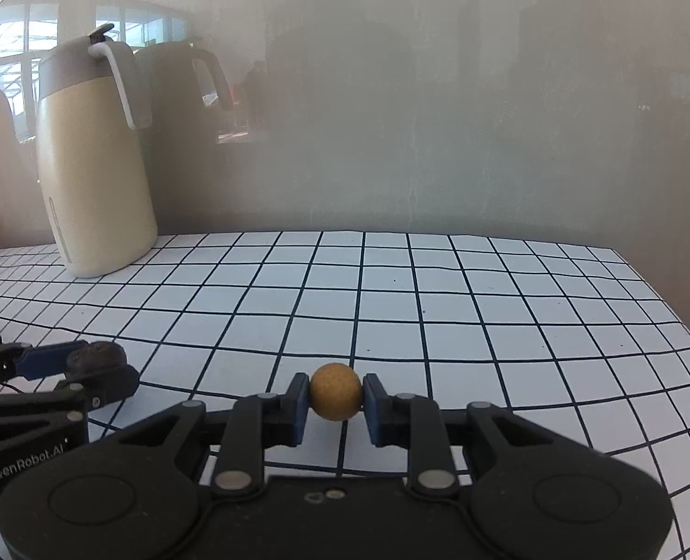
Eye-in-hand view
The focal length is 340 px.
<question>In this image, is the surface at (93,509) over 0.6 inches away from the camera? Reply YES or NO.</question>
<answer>YES.</answer>
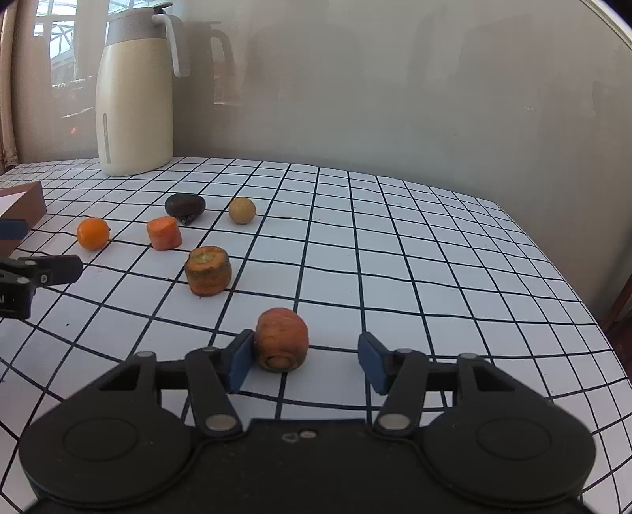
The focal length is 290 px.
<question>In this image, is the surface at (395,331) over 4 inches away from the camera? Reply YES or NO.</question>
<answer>YES.</answer>
